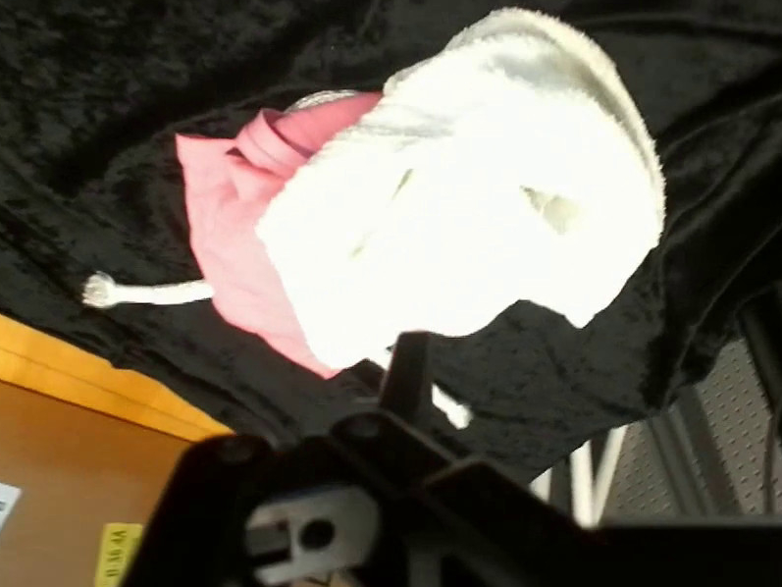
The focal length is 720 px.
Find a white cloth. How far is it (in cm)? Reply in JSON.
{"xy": [476, 202], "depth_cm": 34.4}
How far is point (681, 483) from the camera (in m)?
1.09
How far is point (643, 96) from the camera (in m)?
0.40
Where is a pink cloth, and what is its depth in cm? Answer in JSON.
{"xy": [236, 180], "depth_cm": 39.9}
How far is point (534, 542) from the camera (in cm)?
8.4
